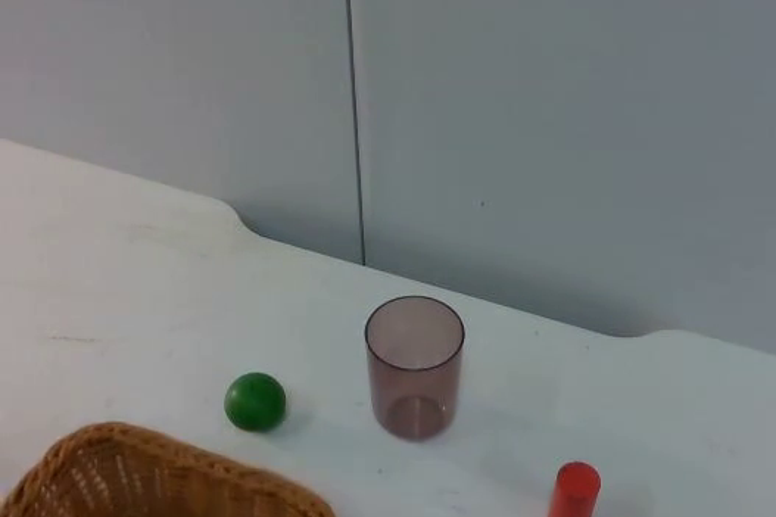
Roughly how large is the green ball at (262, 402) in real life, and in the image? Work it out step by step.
Real size ≈ 4.4 cm
Edges: (224, 402), (286, 402)
Apparent size = 286 - 224 = 62 px
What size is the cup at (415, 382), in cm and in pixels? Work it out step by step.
Real size ≈ 10.9 cm
Edges: (415, 296), (415, 439)
Apparent size = 439 - 296 = 143 px
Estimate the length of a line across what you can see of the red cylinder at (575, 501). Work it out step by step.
Real size ≈ 2.7 cm
Edges: (553, 496), (593, 506)
Apparent size = √((593 - 553)² + (506 - 496)²) = 41 px
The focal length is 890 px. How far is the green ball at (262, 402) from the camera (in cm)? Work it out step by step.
Depth = focal length × real size / apparent size = 890 × 4.4 / 62 = 63.2 cm
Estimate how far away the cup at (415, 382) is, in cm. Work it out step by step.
Depth = focal length × real size / apparent size = 890 × 10.9 / 143 = 67.8 cm
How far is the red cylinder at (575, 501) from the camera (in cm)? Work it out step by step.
Depth = focal length × real size / apparent size = 890 × 2.7 / 41 = 58.6 cm
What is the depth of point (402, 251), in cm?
82.2
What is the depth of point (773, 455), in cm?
69.6
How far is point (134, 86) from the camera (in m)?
0.776
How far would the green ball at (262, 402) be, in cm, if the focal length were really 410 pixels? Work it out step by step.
Depth = focal length × real size / apparent size = 410 × 4.4 / 62 = 29.1 cm
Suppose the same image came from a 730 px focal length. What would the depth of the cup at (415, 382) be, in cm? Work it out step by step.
Depth = focal length × real size / apparent size = 730 × 10.9 / 143 = 55.6 cm
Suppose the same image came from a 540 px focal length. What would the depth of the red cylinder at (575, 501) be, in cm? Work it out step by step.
Depth = focal length × real size / apparent size = 540 × 2.7 / 41 = 35.6 cm
